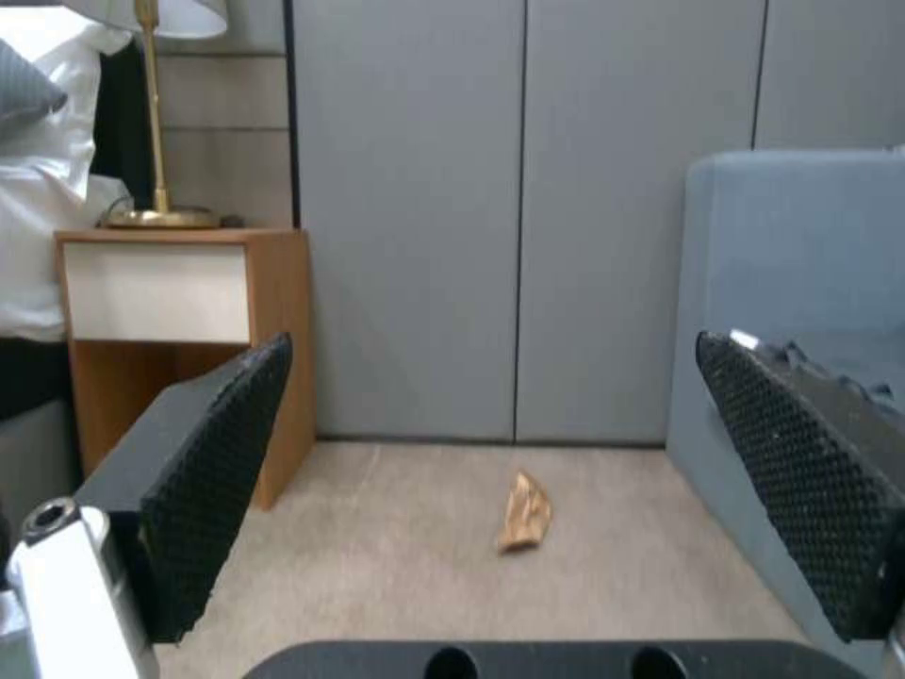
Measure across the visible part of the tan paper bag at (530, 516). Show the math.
Physical size ~ 10.0 cm
Endpoints: (505, 510), (551, 522)
Size in pixels = sqrt((551 - 505)**2 + (522 - 510)**2) = 48 px
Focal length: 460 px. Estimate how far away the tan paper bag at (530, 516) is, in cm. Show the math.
Depth = focal length * physical size / size in pixels = 460 * 10.0 / 48 = 95.8 cm
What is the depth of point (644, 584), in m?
0.78
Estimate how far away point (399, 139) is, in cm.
110.7
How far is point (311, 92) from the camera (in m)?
1.10
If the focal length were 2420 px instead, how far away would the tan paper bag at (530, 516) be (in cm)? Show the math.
Depth = focal length * physical size / size in pixels = 2420 * 10.0 / 48 = 504.2 cm
